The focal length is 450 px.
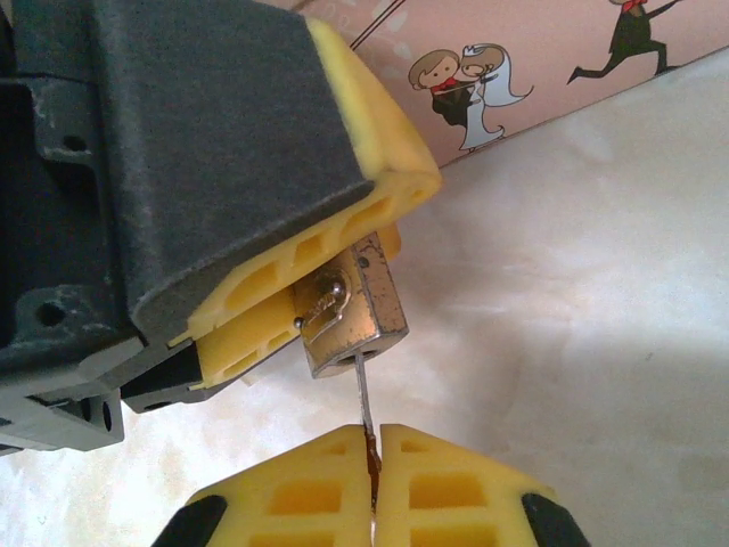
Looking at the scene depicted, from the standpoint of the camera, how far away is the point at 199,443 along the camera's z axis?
16.6 cm

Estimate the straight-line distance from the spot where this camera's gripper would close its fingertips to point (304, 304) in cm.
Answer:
3.3

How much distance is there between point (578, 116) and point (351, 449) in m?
0.114

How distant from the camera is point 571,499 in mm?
95

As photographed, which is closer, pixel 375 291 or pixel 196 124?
pixel 196 124

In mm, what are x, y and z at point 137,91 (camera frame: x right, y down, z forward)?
(-31, -26, 61)

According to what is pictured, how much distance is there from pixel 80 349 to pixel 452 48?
0.104 metres

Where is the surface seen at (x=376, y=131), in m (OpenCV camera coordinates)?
(0.002, -0.023, 0.071)

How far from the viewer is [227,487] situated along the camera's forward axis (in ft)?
0.217

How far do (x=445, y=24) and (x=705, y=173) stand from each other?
0.233ft

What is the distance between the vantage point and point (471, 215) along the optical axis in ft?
0.454

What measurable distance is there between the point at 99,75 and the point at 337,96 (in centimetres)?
3.5

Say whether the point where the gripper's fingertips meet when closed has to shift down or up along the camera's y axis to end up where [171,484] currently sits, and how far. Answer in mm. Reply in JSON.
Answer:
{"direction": "down", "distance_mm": 42}

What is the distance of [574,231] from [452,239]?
0.035 meters

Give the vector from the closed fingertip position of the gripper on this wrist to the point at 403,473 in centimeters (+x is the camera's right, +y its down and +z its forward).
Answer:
(0.6, -0.5, -2.3)

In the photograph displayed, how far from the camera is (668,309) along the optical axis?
0.099m

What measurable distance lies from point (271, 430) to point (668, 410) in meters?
0.112

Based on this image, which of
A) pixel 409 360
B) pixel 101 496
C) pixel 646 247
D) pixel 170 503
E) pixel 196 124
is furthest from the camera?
pixel 101 496

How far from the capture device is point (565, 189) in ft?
0.407

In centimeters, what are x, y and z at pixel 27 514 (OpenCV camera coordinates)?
(-16.1, 11.3, 21.2)

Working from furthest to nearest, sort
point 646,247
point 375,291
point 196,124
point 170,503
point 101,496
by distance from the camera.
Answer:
1. point 101,496
2. point 170,503
3. point 646,247
4. point 375,291
5. point 196,124

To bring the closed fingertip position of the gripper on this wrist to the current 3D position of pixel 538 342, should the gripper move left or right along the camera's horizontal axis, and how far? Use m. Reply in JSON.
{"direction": "right", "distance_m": 0.043}

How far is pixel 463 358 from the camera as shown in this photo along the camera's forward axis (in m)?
0.121

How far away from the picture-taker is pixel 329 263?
0.294 ft

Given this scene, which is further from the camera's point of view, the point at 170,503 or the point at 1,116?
the point at 170,503

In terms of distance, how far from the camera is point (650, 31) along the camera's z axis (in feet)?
0.362

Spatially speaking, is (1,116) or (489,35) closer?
(1,116)
